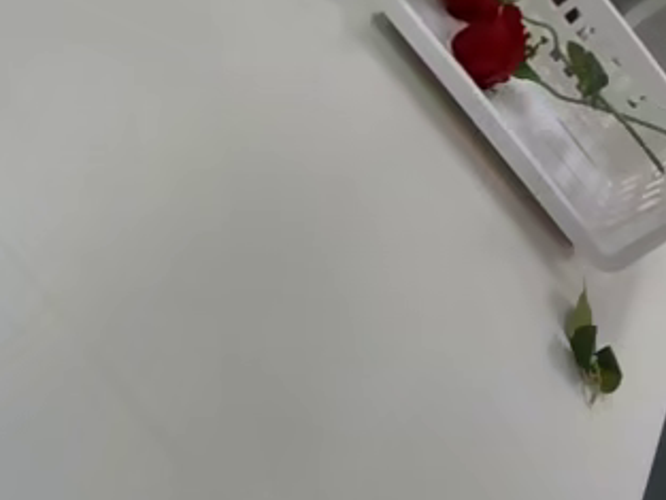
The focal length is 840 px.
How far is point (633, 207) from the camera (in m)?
0.87
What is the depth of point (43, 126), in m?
0.47
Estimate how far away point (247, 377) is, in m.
0.48
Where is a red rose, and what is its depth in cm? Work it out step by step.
Pixel: (490, 54)
Edges: (481, 23), (508, 78)
Size in the image = √((508 − 481)² + (78 − 23)²) = 61 px
Actual size ≈ 6.0 cm
Distance from the camera = focal length × actual size ÷ size in the image = 840 × 6.0 ÷ 61 = 82.6 cm
